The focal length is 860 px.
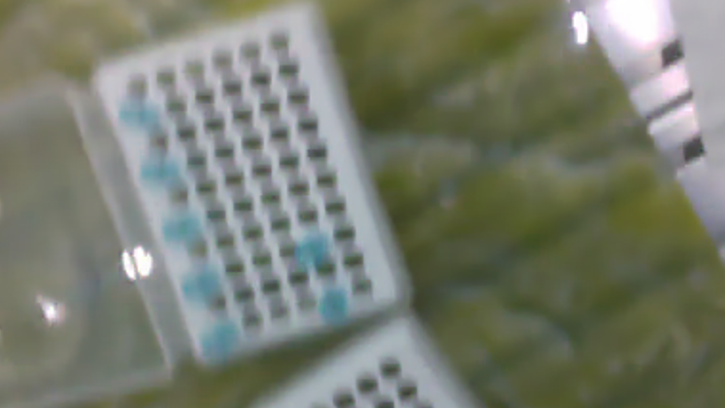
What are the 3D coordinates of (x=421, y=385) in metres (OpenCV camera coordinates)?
(0.021, 0.066, 0.311)

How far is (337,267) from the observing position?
312 mm

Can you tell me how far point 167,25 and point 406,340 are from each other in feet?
0.54

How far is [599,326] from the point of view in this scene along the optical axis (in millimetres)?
368

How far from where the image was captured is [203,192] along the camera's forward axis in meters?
0.31

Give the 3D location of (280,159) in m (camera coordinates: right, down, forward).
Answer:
(-0.029, -0.016, 0.309)

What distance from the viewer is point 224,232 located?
311mm

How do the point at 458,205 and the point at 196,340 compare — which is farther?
the point at 458,205

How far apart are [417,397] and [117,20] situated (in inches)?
7.72

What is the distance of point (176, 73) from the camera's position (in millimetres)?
307

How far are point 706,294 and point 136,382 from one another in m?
0.25

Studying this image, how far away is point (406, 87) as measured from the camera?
0.36 metres

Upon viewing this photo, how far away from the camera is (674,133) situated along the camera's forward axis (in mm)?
362

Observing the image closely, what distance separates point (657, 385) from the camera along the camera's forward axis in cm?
37.0

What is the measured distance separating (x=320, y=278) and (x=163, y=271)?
5.8 cm

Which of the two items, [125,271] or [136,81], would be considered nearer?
[136,81]

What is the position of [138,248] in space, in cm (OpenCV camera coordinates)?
(-8.3, 1.6, 32.2)

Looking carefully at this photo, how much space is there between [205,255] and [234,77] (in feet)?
0.21

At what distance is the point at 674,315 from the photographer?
0.37 m

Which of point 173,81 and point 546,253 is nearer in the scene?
point 173,81

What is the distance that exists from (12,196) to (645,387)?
282mm
